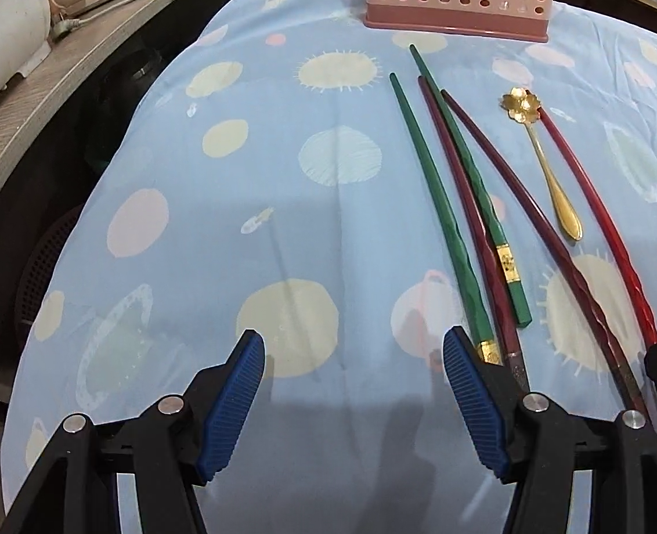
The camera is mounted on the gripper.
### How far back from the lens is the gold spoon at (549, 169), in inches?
6.8 in

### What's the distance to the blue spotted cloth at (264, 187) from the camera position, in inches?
7.6 in

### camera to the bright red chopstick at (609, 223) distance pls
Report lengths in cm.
15.0 cm

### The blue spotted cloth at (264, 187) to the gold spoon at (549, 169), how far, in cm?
16.5 cm

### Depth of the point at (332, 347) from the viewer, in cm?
14.7 cm

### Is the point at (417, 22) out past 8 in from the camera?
yep

